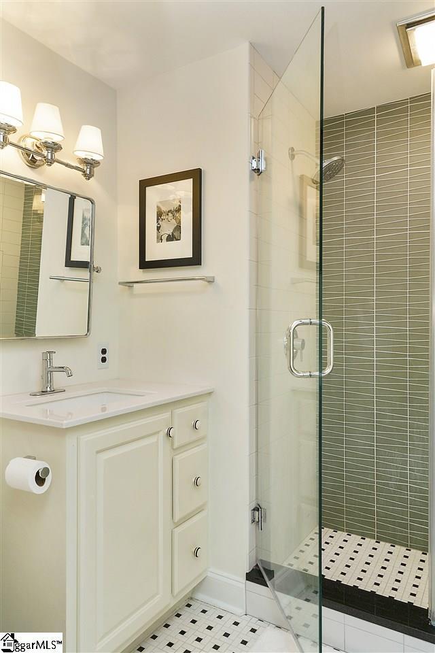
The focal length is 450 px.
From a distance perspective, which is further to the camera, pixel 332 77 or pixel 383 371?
pixel 383 371

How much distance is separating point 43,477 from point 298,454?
2.70 ft

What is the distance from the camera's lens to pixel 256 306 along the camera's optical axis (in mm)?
2012

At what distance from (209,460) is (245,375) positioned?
1.46 feet

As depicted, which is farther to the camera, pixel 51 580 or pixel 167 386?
pixel 167 386

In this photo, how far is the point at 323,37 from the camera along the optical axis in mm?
1244

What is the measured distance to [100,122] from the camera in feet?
7.51

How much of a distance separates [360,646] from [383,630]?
120 mm

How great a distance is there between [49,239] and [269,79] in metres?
1.29

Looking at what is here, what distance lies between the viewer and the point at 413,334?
2287mm

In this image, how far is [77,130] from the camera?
85.0 inches

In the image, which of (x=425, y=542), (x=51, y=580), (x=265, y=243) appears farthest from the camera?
(x=425, y=542)

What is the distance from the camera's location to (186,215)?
214cm

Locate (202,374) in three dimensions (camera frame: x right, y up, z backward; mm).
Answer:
(-69, -226, -2107)

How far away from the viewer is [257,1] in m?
1.71

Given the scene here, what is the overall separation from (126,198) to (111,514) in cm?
156

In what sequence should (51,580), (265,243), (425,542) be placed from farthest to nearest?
(425,542)
(265,243)
(51,580)

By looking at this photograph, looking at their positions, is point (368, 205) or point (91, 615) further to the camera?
point (368, 205)

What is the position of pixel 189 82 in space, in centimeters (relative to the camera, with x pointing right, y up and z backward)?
(-14, 117, -215)

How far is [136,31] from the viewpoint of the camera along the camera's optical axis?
6.21 feet

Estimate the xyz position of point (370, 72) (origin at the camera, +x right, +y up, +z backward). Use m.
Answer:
(0.73, 1.21, -2.13)

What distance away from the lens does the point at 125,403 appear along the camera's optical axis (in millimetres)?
1661

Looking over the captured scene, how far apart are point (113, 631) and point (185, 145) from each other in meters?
2.03
